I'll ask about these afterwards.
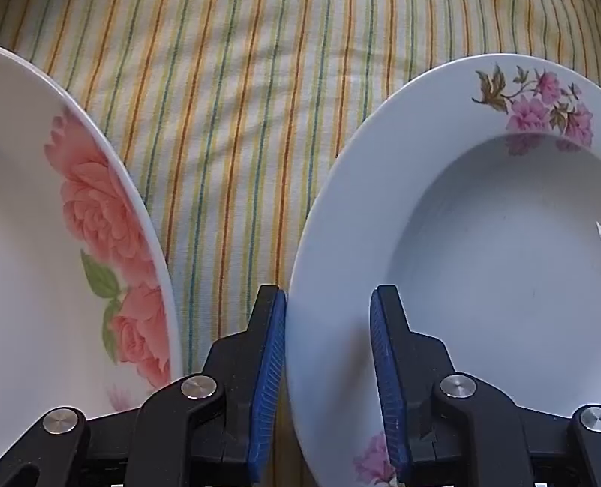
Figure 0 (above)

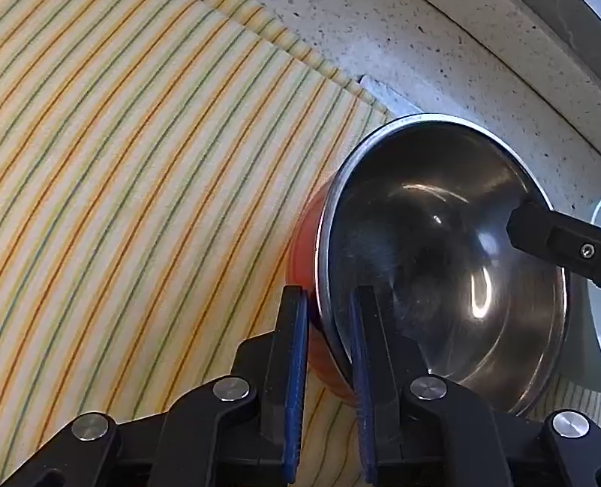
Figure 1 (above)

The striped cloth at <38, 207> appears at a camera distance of 14.6cm.
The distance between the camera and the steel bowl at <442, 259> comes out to 18.3cm.
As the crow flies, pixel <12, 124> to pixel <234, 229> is 9.6cm.
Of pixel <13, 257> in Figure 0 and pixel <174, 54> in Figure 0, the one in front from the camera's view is pixel <13, 257> in Figure 0.
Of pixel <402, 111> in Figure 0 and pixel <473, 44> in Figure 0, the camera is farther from pixel <473, 44> in Figure 0.
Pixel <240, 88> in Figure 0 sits 15.5cm from the camera.
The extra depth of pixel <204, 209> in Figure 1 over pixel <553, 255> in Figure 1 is 2.6cm.
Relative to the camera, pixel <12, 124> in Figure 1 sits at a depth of 14.5cm.
